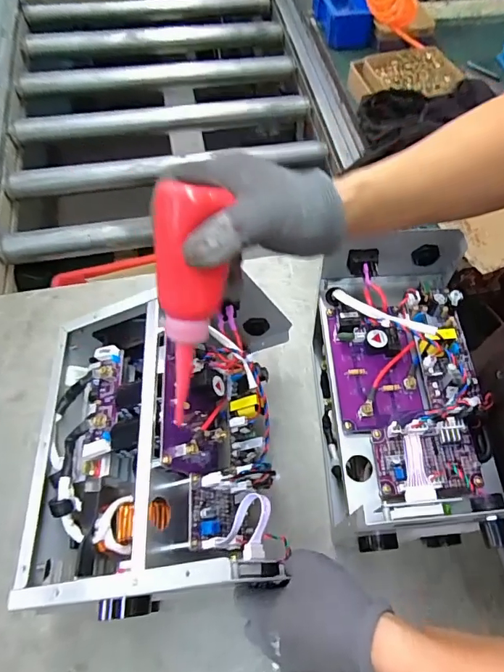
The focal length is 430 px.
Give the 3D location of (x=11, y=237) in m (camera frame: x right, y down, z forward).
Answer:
(-0.380, -0.155, 0.772)

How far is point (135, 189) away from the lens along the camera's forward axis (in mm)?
887

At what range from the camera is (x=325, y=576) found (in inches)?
12.46

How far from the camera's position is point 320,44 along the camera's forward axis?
3.519 ft

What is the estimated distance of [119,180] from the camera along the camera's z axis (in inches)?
33.62

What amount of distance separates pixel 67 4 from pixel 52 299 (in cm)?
88.5

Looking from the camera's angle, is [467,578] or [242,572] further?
[467,578]

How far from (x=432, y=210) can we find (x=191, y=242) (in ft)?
0.64

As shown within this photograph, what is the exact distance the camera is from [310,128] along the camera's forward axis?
3.207ft

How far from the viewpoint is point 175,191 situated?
0.885ft

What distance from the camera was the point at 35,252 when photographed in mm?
778

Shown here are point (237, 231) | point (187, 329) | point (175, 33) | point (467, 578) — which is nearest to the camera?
point (237, 231)

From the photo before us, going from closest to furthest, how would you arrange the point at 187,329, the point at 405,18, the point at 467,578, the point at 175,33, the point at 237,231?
the point at 237,231 < the point at 187,329 < the point at 467,578 < the point at 405,18 < the point at 175,33

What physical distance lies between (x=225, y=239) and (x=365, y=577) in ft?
1.34

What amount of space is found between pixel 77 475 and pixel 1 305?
1.204 ft

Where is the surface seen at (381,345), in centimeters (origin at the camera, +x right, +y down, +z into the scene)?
(13.2, 1.1, 42.3)

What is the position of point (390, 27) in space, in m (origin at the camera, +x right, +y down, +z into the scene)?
(0.307, -0.663, 0.942)

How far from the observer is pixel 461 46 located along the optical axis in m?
1.00

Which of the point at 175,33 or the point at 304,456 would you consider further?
the point at 175,33

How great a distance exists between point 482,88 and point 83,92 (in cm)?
82.8

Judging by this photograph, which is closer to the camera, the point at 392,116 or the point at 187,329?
the point at 187,329

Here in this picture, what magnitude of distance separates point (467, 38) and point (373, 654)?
126.7cm

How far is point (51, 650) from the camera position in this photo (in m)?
0.46
